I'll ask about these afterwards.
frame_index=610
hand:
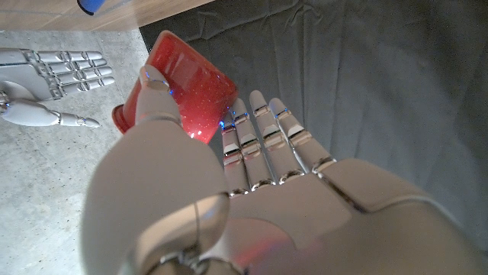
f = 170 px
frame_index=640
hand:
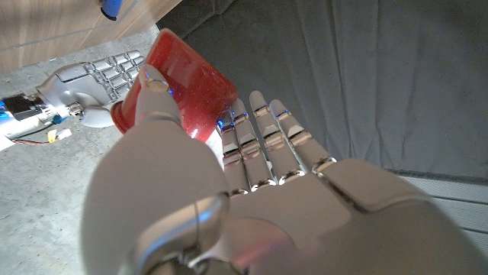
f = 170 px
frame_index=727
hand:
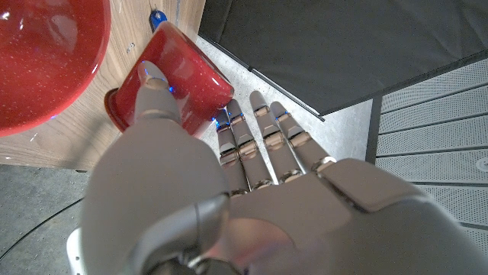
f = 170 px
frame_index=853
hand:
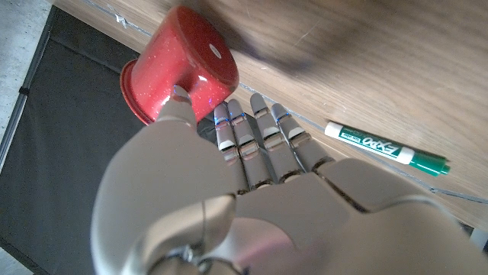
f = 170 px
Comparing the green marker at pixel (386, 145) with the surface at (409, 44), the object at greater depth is the green marker at pixel (386, 145).
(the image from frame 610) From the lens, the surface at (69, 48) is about 0.668 m away.
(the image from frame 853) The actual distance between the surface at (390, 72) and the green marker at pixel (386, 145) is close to 0.119 m.
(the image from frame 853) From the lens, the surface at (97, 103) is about 0.631 m away.
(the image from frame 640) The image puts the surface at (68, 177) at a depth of 0.734 m.
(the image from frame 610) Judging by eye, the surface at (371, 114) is 0.548 m from the camera.
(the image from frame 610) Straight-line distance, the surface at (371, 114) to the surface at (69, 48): 1.131 m.
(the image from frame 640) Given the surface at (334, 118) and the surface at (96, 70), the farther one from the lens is the surface at (334, 118).
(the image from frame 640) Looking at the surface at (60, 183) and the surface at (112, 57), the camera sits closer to the surface at (112, 57).
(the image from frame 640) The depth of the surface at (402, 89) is 0.524 m.
